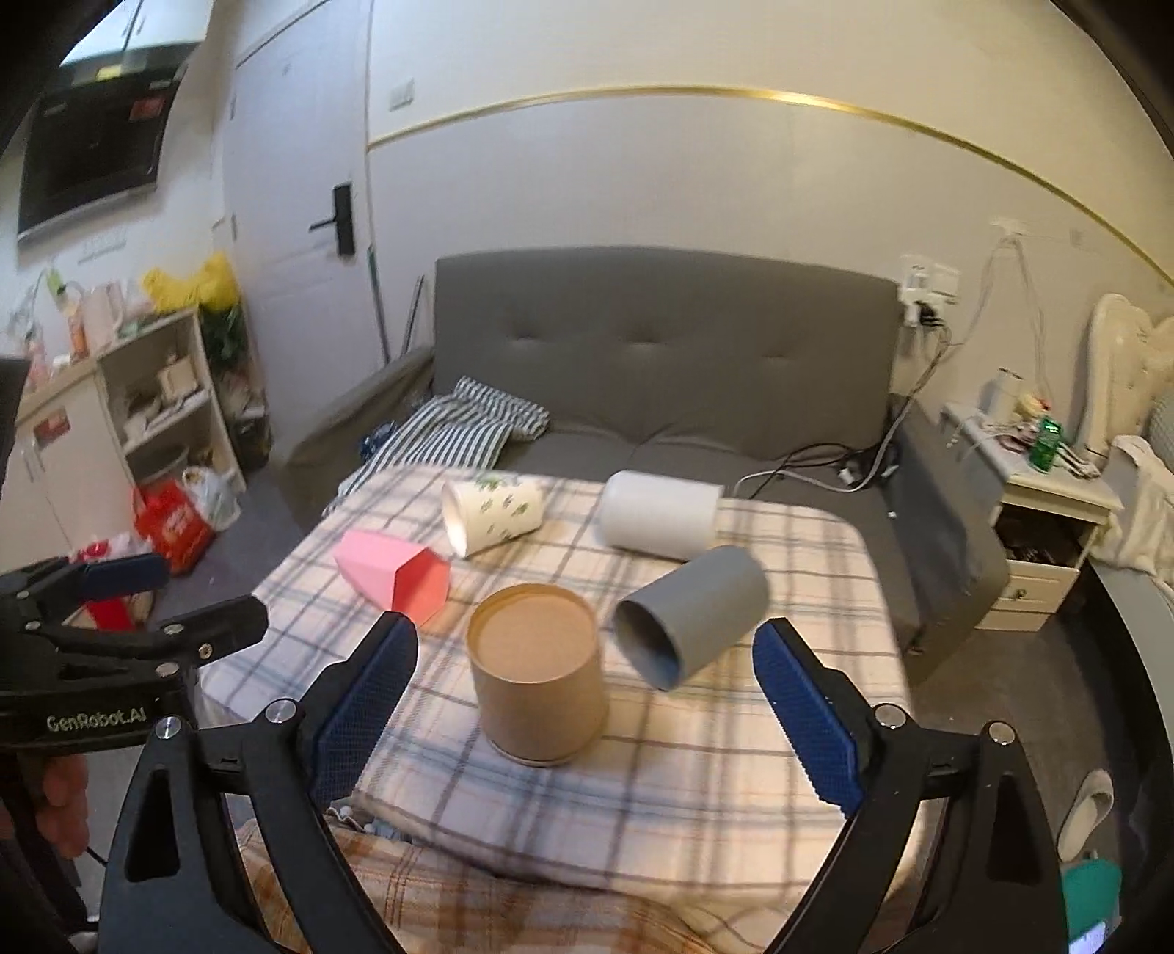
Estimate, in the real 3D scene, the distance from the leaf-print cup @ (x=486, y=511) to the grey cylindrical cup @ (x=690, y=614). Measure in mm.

203

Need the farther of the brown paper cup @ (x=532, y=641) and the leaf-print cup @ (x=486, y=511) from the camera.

leaf-print cup

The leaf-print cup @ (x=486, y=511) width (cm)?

6.6

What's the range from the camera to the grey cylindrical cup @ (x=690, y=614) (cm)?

26.9

